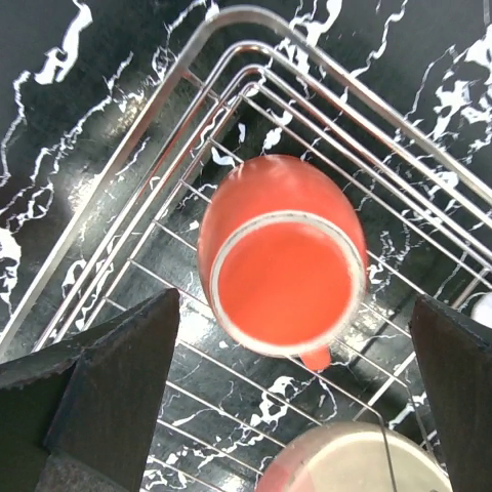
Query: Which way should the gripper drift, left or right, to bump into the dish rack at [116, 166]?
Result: Left
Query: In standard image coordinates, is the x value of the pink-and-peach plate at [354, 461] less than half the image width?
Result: No
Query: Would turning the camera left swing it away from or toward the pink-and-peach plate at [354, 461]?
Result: Away from
